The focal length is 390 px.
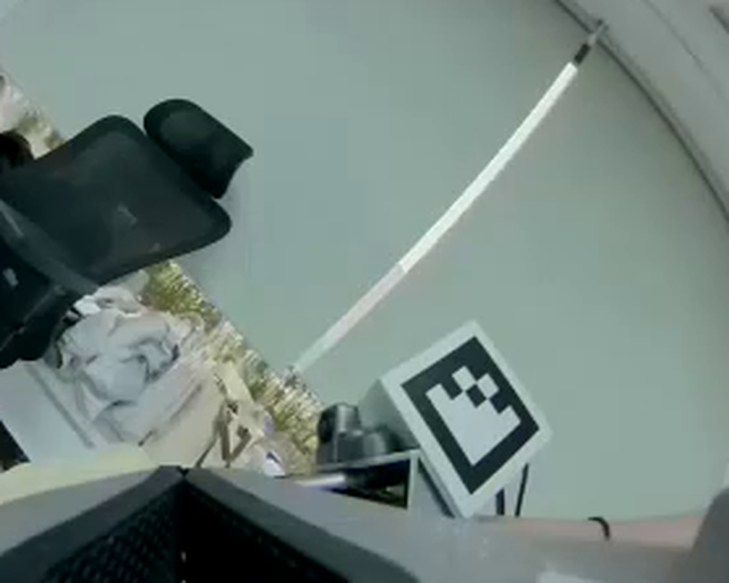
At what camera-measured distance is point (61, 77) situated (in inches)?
37.96

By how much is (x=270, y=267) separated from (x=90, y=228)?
1.730 feet

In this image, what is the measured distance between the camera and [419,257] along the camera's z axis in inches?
48.90

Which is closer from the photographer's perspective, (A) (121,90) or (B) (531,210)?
(A) (121,90)

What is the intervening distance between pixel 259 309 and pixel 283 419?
58.0 cm

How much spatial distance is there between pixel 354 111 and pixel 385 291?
22.13 inches

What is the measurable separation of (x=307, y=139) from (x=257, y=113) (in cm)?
17.6

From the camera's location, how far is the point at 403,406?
0.169 m

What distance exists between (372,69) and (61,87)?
41.94 inches

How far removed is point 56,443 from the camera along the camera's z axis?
769mm

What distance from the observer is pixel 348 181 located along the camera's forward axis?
1199 millimetres

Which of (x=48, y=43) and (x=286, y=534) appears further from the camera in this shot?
(x=48, y=43)

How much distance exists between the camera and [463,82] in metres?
1.330

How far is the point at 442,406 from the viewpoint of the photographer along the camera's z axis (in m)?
0.177

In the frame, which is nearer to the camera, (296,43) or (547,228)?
(296,43)

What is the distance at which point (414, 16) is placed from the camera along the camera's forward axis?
1308 millimetres

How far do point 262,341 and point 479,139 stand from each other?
93.9 centimetres

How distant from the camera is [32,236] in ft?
1.069

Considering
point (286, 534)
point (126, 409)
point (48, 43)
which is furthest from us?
point (48, 43)

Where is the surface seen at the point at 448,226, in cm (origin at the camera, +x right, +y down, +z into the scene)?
(25.6, -19.3, 127.3)

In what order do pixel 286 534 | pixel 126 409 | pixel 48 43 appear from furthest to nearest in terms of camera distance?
pixel 48 43
pixel 126 409
pixel 286 534

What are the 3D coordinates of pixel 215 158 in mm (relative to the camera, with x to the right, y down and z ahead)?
(-358, -347, 931)

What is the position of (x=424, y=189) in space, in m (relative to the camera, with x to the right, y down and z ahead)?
(0.191, -0.304, 1.260)
